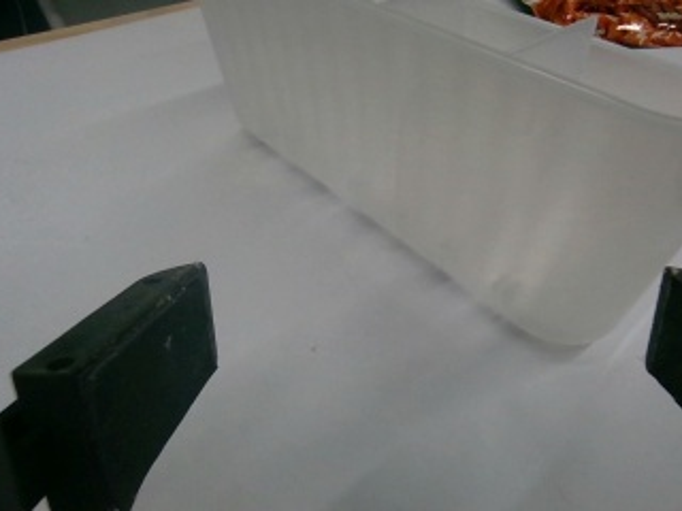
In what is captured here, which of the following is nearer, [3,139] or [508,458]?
[508,458]

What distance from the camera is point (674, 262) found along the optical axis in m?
0.182

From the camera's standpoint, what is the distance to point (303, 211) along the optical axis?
213 mm

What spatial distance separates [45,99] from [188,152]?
0.116 metres

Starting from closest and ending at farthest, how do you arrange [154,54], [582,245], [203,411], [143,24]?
[582,245], [203,411], [154,54], [143,24]

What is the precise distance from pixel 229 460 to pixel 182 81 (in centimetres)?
25.4

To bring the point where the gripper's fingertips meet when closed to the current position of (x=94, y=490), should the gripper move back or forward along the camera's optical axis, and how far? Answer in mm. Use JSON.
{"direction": "back", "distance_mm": 45}

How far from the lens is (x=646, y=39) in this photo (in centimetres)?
33.4

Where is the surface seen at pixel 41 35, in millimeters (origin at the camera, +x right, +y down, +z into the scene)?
(-251, -186, 413)

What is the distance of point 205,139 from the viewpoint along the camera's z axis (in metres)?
0.259

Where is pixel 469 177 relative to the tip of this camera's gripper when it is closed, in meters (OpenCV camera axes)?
(0.019, -0.031, 0.025)

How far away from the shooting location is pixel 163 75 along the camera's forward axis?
317 millimetres

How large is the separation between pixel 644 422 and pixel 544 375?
0.106ft

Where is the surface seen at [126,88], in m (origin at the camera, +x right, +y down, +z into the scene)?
(-0.134, -0.106, 0.305)

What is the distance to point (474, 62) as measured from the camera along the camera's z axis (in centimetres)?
11.4

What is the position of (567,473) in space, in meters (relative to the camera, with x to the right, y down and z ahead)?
(0.065, 0.063, 0.127)

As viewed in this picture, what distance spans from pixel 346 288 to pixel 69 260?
114 millimetres

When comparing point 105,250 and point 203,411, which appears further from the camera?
point 105,250

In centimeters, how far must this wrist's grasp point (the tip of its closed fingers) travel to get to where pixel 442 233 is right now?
5.7

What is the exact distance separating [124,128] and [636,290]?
26.4 centimetres

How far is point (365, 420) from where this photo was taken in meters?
0.143

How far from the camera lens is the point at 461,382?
5.90 inches

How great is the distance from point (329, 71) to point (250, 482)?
0.135 m

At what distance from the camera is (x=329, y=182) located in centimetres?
21.1

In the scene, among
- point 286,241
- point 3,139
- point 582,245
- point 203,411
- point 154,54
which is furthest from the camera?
point 154,54

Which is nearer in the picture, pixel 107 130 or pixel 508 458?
pixel 508 458

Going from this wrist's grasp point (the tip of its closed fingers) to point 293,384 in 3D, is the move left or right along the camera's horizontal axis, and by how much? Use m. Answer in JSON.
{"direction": "left", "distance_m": 0.036}
